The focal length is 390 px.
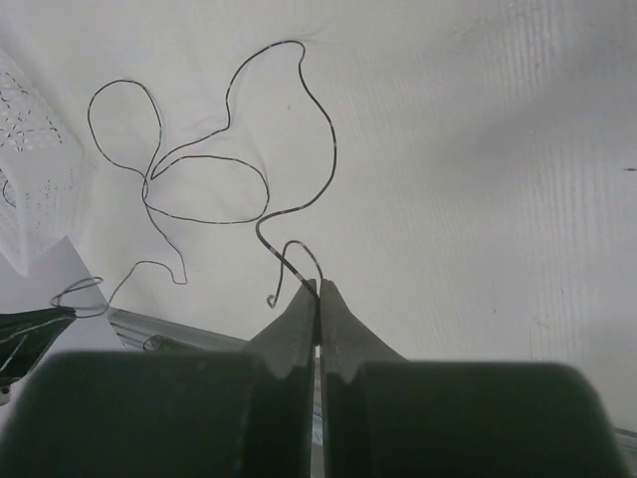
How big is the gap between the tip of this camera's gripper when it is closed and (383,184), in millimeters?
147

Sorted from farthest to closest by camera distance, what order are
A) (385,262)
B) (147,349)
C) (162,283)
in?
(147,349)
(162,283)
(385,262)

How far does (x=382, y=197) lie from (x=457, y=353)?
0.463 ft

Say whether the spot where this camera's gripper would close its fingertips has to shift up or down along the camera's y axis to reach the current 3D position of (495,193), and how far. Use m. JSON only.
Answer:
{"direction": "up", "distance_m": 0.048}

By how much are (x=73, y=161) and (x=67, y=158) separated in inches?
0.58

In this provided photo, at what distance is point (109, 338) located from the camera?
0.889m

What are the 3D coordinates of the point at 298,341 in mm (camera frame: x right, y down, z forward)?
(-5, 21, 85)

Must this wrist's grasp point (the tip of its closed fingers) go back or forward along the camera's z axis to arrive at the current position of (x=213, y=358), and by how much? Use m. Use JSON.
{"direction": "back", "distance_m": 0.115}

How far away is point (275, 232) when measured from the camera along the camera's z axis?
37.2 cm

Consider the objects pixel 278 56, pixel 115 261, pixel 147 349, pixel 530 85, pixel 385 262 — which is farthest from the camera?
pixel 147 349

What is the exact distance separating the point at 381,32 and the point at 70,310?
1.123 feet

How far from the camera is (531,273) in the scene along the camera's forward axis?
24.3cm

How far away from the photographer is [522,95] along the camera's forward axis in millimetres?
199

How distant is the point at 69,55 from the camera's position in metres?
0.438

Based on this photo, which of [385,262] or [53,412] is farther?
[385,262]

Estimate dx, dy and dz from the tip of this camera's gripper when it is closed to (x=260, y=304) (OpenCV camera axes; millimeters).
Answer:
(-68, 52, 303)

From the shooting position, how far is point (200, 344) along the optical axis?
618 mm

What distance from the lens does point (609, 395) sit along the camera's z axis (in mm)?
252

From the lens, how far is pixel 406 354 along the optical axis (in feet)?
1.141

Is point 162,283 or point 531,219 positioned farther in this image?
point 162,283

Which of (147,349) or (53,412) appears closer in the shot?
(53,412)

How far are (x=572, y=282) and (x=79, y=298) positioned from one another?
0.915 m

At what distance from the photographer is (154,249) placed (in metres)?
0.551

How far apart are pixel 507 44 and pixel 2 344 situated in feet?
1.396

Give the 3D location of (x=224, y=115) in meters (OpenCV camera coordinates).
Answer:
(-0.083, -0.112, 0.337)

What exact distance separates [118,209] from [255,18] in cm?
39.3

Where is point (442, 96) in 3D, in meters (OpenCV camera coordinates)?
(0.071, -0.085, 0.223)
